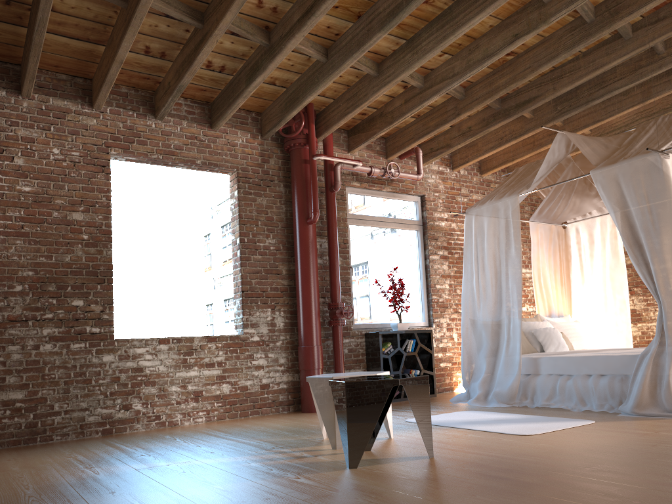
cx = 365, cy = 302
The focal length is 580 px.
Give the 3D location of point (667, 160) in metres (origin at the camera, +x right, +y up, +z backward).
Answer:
(2.42, 1.13, -4.63)

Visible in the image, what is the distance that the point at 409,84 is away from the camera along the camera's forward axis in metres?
6.19

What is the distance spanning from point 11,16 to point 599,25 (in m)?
4.83

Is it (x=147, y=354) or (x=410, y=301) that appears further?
(x=410, y=301)

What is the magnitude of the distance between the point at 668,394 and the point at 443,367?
3563mm

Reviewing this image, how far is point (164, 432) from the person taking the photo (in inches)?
210

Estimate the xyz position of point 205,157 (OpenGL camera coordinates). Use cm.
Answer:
(-169, 153, -613)

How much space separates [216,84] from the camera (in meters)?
5.82

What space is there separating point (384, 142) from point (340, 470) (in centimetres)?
530

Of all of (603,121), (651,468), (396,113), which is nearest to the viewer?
(651,468)

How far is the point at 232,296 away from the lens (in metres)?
33.8

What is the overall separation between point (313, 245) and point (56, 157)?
8.58 feet

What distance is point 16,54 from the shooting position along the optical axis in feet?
16.5

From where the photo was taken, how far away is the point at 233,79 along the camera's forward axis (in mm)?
5706

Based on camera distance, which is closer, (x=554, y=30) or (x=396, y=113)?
(x=554, y=30)

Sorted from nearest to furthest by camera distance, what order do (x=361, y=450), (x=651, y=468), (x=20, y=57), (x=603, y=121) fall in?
(x=651, y=468) → (x=361, y=450) → (x=20, y=57) → (x=603, y=121)

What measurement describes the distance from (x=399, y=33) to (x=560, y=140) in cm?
189

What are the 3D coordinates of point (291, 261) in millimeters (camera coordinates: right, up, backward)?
(-836, 463, -6603)

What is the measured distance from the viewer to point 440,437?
4146 mm

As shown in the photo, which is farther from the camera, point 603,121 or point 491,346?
point 603,121

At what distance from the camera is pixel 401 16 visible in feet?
14.9

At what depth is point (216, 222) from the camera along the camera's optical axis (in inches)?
1411

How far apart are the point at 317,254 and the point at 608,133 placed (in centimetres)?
417
